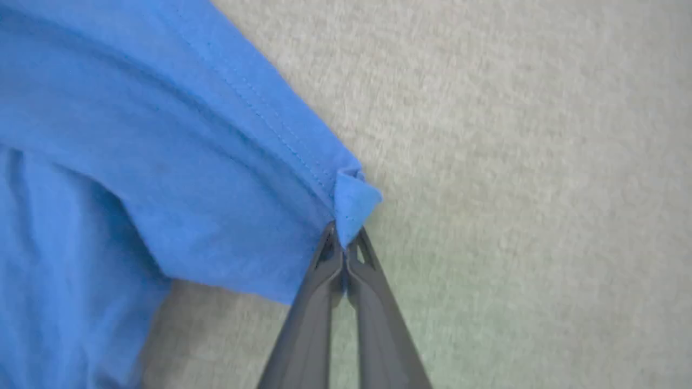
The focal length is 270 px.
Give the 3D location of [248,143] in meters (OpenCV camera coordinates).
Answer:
(-0.040, -0.020, 0.110)

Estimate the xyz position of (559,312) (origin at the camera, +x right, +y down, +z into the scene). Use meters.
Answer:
(0.098, 0.055, 0.117)

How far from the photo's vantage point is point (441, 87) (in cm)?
11.2

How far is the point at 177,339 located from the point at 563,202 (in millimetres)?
170

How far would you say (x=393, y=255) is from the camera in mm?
105

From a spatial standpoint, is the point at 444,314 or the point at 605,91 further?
the point at 605,91

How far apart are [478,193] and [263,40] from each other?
10.7 centimetres

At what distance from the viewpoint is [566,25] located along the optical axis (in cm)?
12.8

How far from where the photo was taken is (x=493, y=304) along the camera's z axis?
0.366 feet

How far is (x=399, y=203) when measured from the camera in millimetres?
106

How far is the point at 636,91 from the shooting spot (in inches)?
5.27

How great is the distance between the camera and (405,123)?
108mm

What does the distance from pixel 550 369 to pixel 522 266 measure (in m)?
0.051

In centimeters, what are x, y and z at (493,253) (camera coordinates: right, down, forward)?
(6.4, 2.6, 11.2)

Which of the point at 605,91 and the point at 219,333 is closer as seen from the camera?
the point at 219,333

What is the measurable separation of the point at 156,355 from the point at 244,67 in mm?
114

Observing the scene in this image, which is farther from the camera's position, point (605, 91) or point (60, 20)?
point (605, 91)

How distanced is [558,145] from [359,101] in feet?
0.313

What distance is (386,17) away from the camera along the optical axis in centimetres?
11.1

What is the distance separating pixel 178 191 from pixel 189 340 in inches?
2.14

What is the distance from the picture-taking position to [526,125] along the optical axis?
4.66 inches
